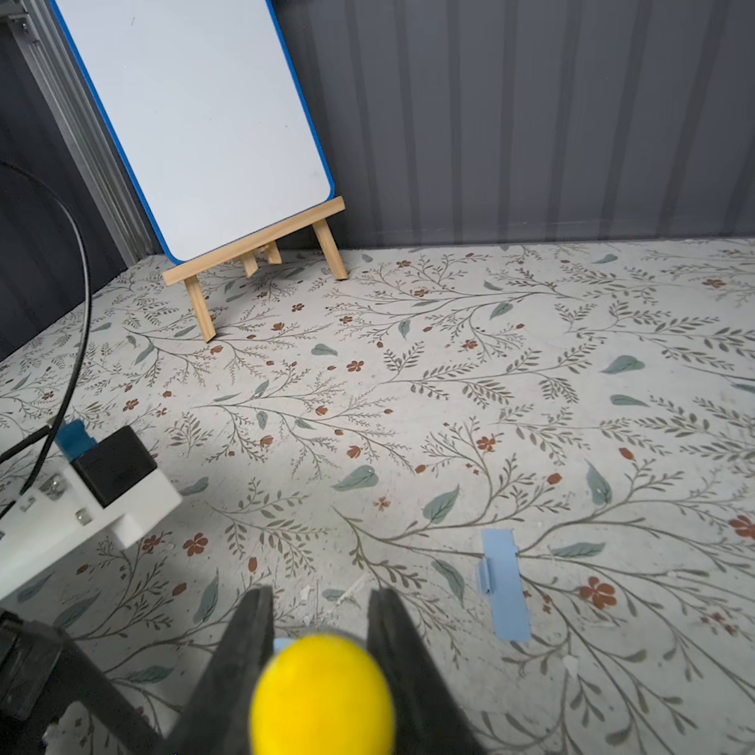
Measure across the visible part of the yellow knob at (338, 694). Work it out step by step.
True size ~ 1.9 cm
Edges: (254, 694), (390, 694)
Size in the image = 390 - 254 = 136 px
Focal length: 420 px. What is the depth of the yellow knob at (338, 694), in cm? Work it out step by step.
Depth = focal length * true size / size in the image = 420 * 1.9 / 136 = 5.9 cm
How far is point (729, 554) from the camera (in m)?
0.230
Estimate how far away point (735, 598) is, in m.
0.215
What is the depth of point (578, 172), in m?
0.474
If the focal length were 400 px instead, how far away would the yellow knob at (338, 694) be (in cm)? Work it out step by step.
Depth = focal length * true size / size in the image = 400 * 1.9 / 136 = 5.6 cm
